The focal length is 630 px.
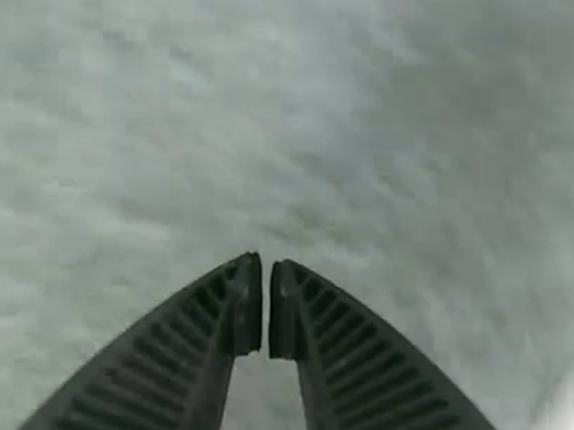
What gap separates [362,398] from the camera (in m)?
0.094

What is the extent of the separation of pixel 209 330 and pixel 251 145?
113 millimetres

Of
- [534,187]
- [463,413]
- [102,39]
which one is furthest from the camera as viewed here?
[534,187]

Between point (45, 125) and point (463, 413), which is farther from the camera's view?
point (45, 125)

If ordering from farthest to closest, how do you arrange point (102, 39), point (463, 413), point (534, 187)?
point (534, 187)
point (102, 39)
point (463, 413)

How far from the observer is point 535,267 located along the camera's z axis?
232mm

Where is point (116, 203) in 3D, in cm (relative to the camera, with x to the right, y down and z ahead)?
(-5.7, -0.4, 21.5)

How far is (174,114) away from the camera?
0.210 m

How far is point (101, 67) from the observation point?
0.205 meters

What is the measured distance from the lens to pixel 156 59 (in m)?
0.205

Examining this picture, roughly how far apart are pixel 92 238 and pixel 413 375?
148 millimetres

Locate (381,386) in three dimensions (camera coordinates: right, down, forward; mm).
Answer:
(14, 26, 96)

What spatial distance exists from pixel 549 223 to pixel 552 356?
0.053 m

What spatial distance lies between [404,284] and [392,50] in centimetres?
8.4

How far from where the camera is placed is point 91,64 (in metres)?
0.204

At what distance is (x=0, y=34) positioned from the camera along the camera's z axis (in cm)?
20.0

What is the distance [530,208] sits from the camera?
0.226m

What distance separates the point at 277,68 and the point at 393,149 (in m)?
0.049

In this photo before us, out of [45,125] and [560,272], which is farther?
[560,272]

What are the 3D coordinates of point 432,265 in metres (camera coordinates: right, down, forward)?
(0.053, 0.018, 0.228)

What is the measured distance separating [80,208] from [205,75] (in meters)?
0.061

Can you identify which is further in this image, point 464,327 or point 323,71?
point 464,327

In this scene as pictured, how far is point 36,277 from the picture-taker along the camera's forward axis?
21.9 centimetres
